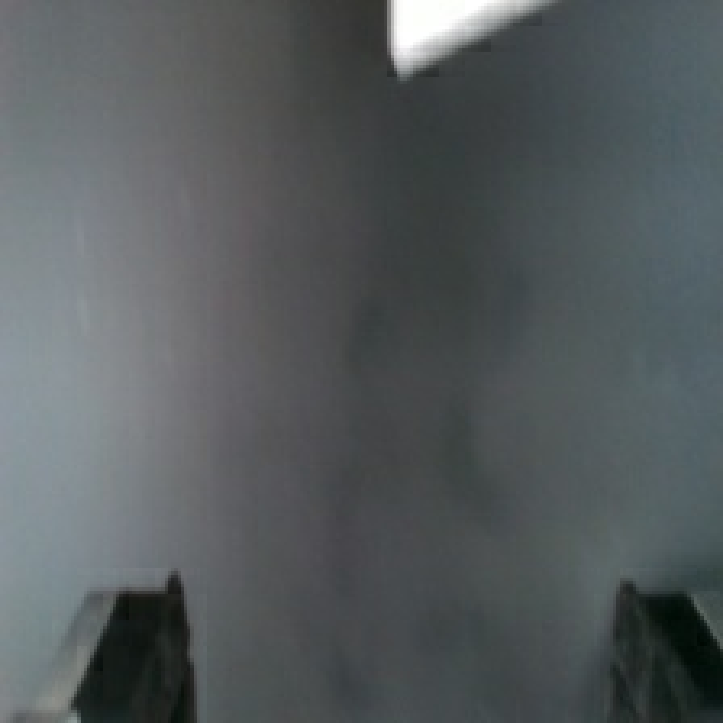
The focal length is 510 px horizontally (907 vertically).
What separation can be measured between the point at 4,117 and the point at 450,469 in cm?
13.3

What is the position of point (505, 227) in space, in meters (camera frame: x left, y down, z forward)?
(-0.037, -0.019, 0.136)

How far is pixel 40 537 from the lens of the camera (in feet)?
0.509

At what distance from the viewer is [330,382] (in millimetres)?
144

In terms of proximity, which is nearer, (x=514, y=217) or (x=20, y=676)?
(x=514, y=217)

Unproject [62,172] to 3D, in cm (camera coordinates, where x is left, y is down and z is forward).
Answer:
(8.1, -2.8, 13.7)

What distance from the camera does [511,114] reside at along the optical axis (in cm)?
13.1

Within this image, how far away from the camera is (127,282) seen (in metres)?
0.141

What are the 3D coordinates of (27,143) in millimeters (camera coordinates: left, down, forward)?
(90, -32, 136)

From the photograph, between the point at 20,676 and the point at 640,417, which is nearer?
the point at 640,417

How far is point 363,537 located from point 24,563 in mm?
104

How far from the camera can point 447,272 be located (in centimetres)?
13.8

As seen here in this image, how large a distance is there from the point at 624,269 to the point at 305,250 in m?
0.086

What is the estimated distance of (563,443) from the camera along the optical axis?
14.5 centimetres

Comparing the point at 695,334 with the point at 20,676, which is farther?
the point at 20,676

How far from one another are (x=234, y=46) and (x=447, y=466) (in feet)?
0.283

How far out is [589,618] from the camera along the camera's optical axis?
15.4 cm

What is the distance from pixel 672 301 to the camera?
0.452ft

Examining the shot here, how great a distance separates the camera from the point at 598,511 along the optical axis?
14.9 cm

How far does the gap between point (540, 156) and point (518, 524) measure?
6.0 centimetres

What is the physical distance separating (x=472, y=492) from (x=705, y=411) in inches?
2.57
